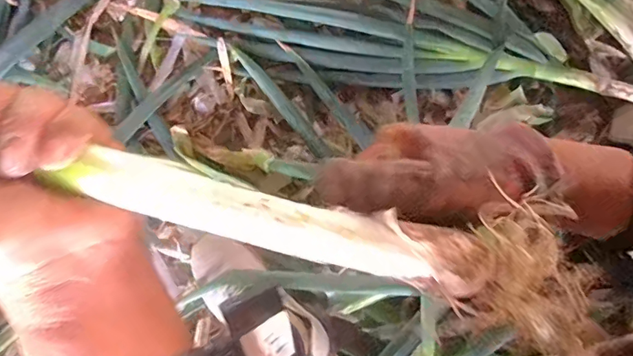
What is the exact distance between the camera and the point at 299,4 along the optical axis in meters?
0.802

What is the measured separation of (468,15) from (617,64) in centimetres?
25.9

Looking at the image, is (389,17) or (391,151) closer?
(391,151)

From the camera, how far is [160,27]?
0.806 meters

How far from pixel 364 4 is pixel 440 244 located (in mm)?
651

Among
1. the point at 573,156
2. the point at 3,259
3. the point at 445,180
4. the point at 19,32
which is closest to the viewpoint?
the point at 3,259

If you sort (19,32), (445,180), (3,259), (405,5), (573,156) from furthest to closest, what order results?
(19,32), (405,5), (573,156), (445,180), (3,259)

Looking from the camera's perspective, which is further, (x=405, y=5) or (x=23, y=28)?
(x=23, y=28)

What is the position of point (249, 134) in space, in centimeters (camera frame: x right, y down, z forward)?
(-10.6, -7.2, 76.2)

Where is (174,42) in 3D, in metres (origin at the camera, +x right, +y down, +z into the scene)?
(-0.239, -0.231, 0.797)

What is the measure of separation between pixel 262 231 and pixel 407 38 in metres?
0.594

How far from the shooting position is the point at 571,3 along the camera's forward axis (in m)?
0.726

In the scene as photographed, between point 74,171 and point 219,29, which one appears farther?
point 219,29

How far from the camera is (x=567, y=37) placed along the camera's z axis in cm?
77.1

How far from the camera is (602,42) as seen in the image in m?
0.725

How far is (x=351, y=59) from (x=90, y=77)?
0.434m

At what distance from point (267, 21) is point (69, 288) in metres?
0.677

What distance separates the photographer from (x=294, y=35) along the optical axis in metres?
0.782

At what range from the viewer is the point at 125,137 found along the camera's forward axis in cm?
76.3

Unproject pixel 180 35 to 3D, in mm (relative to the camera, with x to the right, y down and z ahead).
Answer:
(-230, -244, 799)

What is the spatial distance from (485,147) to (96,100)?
2.347 feet

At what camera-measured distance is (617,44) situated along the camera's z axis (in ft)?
2.342

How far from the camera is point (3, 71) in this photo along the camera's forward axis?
788 mm
